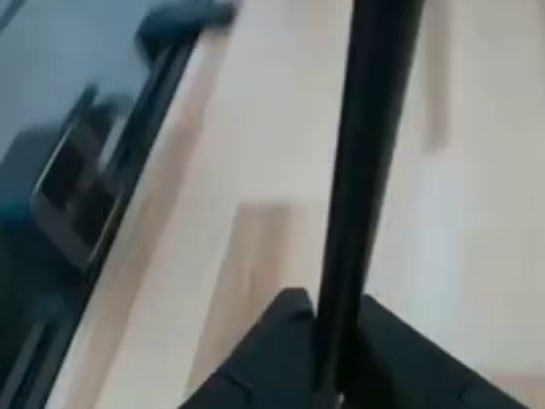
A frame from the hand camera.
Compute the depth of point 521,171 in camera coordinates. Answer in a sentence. I'd say 10.1in.
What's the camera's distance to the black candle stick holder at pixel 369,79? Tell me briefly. Somewhere near 2.5in.
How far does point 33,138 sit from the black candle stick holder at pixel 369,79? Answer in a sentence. It's about 8.8in.
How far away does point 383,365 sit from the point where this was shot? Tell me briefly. About 3.0in.
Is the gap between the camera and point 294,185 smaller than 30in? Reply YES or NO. YES
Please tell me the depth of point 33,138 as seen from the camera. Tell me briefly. About 10.2in.
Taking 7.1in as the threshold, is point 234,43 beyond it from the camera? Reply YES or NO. YES
